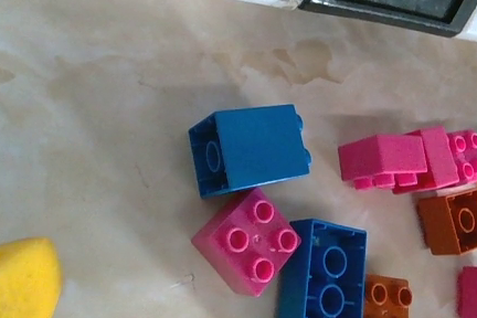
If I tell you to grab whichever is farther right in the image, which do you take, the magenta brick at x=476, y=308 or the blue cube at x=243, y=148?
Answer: the magenta brick
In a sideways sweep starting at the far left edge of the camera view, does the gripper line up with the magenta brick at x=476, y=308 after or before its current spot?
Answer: after
